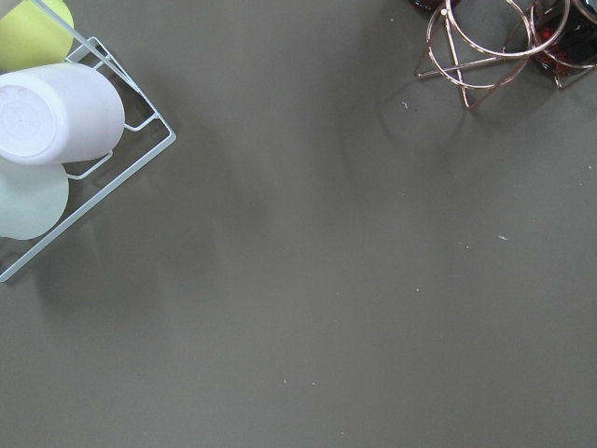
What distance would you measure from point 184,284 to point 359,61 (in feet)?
0.906

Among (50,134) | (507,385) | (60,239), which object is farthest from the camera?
(60,239)

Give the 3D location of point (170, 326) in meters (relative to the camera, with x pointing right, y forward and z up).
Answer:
(-0.124, 0.417, -0.096)

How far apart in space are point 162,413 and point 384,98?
0.370 metres

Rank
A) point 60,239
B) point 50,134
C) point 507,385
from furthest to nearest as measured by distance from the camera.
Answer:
point 60,239, point 507,385, point 50,134

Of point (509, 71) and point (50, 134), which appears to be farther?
point (509, 71)

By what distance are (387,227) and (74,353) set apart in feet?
1.071

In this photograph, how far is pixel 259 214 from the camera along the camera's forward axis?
16.53 inches

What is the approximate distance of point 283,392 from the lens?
0.408 meters

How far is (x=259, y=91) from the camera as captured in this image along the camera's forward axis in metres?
0.428

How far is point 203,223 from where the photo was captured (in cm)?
42.2

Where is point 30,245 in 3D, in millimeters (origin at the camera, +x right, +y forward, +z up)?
(-266, 429, -18)

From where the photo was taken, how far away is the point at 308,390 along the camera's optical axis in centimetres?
40.6

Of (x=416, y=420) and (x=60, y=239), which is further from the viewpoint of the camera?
(x=60, y=239)

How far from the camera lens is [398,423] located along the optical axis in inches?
15.75

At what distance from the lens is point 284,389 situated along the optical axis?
40.8 centimetres

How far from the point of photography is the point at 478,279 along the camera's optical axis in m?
0.405

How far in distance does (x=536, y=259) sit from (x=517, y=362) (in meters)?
0.096

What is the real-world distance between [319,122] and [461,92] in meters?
0.139

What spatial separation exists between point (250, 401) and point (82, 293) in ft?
0.637

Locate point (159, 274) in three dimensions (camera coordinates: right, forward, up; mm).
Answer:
(-136, 421, -47)

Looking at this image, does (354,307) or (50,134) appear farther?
(354,307)

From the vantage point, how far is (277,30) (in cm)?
43.1
